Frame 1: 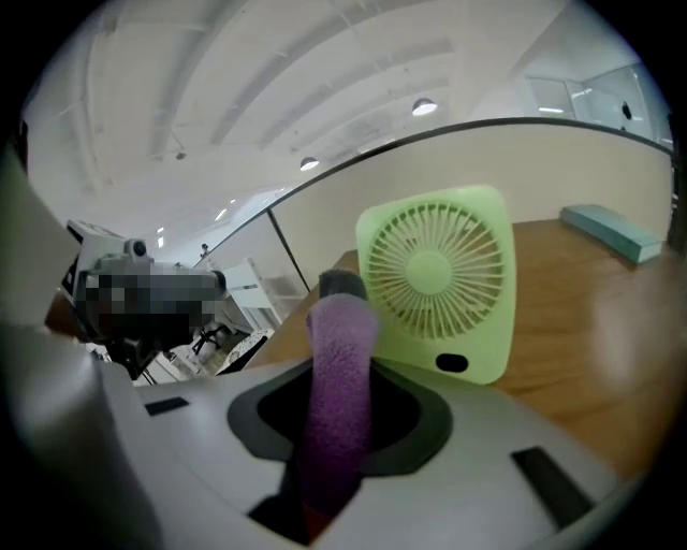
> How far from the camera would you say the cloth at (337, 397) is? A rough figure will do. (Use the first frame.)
7 cm
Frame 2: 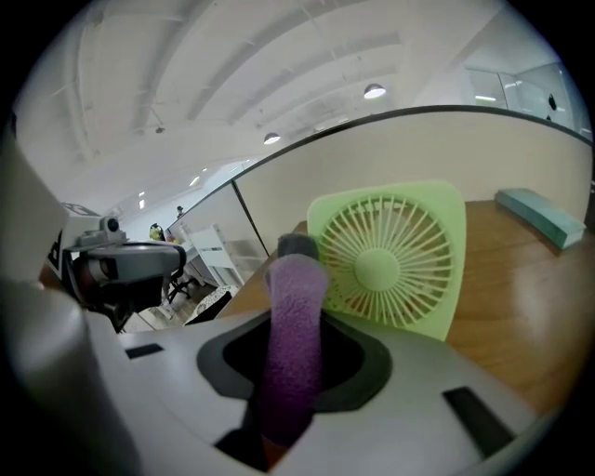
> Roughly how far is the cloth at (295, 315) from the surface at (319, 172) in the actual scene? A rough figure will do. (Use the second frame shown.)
44 cm
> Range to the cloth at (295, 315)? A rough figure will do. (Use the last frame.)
8 cm
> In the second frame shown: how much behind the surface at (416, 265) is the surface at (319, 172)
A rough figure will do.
34 cm
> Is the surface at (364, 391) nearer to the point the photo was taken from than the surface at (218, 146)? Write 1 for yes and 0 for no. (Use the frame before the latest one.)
1
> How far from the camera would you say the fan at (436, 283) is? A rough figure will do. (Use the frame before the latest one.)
12 cm
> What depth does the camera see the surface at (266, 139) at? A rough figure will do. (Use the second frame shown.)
335 cm
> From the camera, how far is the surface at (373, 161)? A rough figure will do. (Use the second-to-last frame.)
39 cm
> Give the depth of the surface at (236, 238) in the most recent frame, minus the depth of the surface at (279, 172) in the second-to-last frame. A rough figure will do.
-320 cm
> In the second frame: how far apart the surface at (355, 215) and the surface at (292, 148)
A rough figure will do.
42 cm
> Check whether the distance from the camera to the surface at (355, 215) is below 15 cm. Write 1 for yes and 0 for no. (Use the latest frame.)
1
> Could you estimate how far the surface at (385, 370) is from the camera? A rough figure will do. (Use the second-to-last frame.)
8 cm
